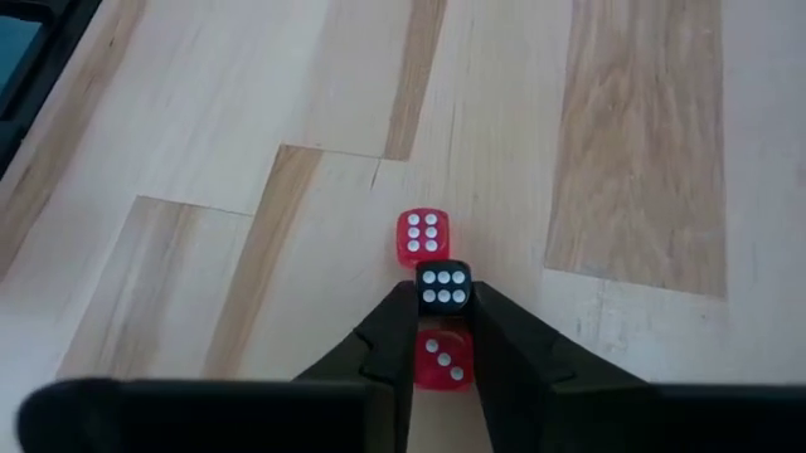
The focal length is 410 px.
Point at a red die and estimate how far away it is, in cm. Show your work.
Position in the image: (423, 238)
Endpoints: (397, 237), (448, 237)
Size in the image = 448 - 397 = 51 px
True size ≈ 1.4 cm
Distance from the camera = focal length * true size / size in the image = 410 * 1.4 / 51 = 11.3 cm
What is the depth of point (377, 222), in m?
0.12
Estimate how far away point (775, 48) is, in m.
0.13
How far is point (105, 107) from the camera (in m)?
0.15
